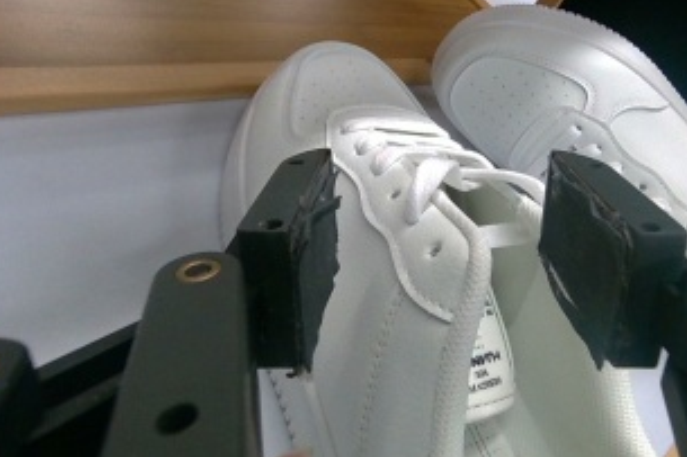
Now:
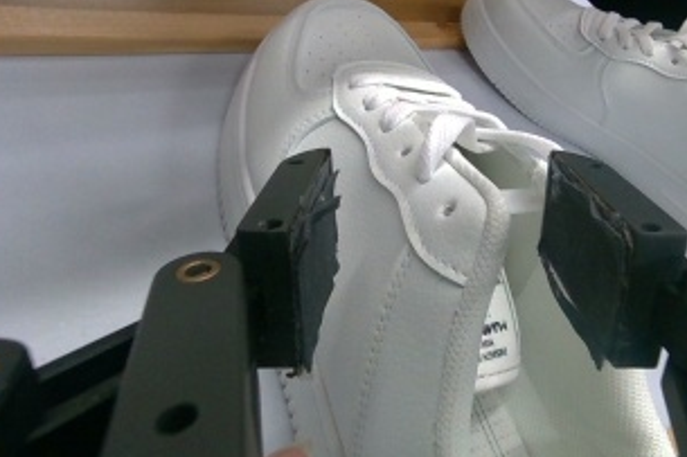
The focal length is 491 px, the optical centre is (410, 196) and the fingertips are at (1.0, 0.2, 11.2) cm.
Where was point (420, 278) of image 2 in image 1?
[410, 315]
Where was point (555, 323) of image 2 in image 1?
[551, 338]
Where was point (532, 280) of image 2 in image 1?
[528, 298]
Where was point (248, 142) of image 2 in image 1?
[248, 187]
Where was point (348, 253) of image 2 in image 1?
[343, 292]
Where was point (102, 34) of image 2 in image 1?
[107, 89]
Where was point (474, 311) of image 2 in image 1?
[461, 346]
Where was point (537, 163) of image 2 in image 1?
[520, 199]
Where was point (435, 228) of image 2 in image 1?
[423, 268]
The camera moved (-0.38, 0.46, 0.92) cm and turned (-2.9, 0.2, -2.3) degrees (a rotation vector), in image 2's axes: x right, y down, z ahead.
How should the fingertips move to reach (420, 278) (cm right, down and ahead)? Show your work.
Match in image 1: (410, 315)
Lens distortion: small
Corrected for the turn = (410, 315) rotated by (2.9, -0.2, 2.3) degrees = (404, 289)
Parallax in x = 404 − 420 = -16 px
Pixels from centre = 404 − 410 = -6 px
Depth = (focal length × move right − pixels from centre × move ahead) / parallax = (491 × (-0.38) − (-6) × 0.92) / (-16) = (-186.58 − (-5.52)) / (-16) = -181.06 / (-16) = 11.3 cm
Right of the camera = (x − centre x) × depth / focal length = (420 − 410) × 11.3 / 491 = 0.2 cm
Down from the camera = (y − centre y) × depth / focal length = (278 − 196) × 11.3 / 491 = 1.9 cm
Offset = (right, down, depth) − fingertips = (0.2, 1.9, 11.3) − (1.0, 0.2, 11.2) = (-0.8, 1.7, 0.1) cm
Between the fingers? maybe
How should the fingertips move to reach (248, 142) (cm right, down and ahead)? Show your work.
Match in image 1: (248, 187)
Lens distortion: small
Corrected for the turn = (248, 187) rotated by (2.9, -0.2, 2.3) degrees = (247, 156)
Parallax in y = 156 − 142 = 14 px
Pixels from centre = 156 − 196 = -40 px
Depth = (focal length × move down − pixels from centre × move ahead) / parallax = (491 × 0.46 − (-40) × 0.92) / 14 = (225.86 − (-36.8)) / 14 = 262.66 / 14 = 18.8 cm
Right of the camera = (x − centre x) × depth / focal length = (248 − 410) × 18.8 / 491 = -6.2 cm
Down from the camera = (y − centre y) × depth / focal length = (142 − 196) × 18.8 / 491 = -2.1 cm
Offset = (right, down, depth) − fingertips = (-6.2, -2.1, 18.8) − (1.0, 0.2, 11.2) = (-7.2, -2.3, 7.6) cm
Between the fingers? no
